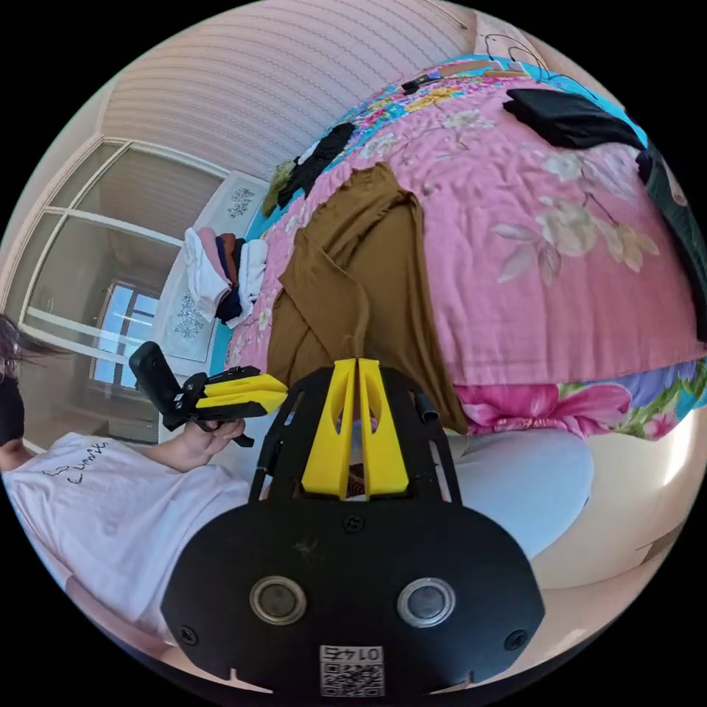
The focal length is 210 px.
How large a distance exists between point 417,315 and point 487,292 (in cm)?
8.3

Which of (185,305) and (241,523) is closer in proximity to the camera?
(241,523)

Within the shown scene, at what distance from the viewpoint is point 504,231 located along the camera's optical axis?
0.171 metres

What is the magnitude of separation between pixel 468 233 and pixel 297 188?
3.302 feet

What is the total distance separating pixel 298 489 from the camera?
58 millimetres

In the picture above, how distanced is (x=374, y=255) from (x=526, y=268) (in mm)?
214

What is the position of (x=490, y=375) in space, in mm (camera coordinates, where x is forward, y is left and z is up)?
(179, -139, -15)

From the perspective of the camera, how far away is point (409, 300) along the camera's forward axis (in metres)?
0.246

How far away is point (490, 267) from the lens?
0.181 metres

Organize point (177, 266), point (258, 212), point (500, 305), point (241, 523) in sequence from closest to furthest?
point (241, 523) < point (500, 305) < point (177, 266) < point (258, 212)

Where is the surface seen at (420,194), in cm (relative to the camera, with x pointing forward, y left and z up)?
(27.4, -11.8, 28.2)

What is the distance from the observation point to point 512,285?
164 millimetres

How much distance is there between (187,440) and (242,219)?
6.004 ft

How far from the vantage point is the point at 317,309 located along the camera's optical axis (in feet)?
1.259

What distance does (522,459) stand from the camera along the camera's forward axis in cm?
15.3

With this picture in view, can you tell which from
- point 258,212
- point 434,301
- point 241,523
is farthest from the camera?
point 258,212

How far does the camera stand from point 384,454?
68mm

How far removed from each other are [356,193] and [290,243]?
1.046 feet

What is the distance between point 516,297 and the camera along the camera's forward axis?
16.2cm

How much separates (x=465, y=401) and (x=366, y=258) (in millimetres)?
253

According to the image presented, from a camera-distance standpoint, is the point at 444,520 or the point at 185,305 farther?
the point at 185,305

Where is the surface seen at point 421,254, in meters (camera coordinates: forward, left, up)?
(0.235, -0.090, 0.135)
